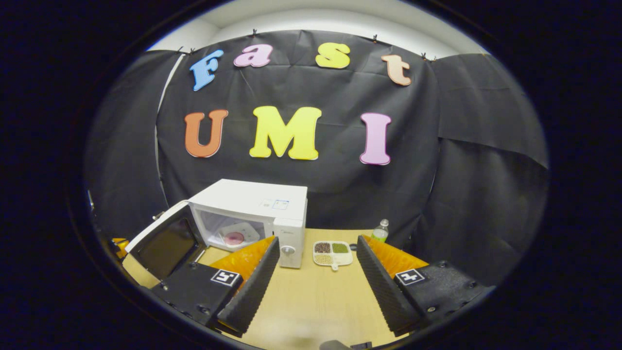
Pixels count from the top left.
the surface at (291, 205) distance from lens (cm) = 50
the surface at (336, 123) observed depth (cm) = 75
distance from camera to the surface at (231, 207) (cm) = 44
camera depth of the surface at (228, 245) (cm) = 50
